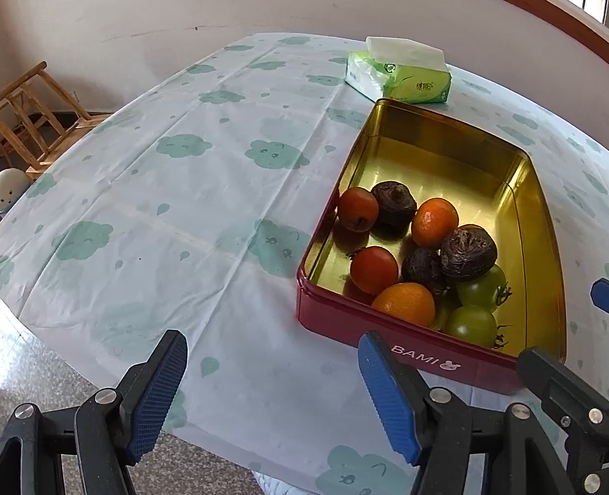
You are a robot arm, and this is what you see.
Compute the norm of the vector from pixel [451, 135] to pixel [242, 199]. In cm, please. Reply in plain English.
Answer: Going straight from pixel [451, 135] to pixel [242, 199] covers 22.6 cm.
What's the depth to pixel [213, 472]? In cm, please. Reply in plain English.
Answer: Seen from the camera, pixel [213, 472] lies at a depth of 57.8 cm.
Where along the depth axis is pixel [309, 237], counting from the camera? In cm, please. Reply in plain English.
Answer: Seen from the camera, pixel [309, 237] lies at a depth of 23.1 cm.
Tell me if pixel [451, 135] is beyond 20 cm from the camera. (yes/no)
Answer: Yes
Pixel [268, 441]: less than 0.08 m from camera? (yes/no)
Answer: No
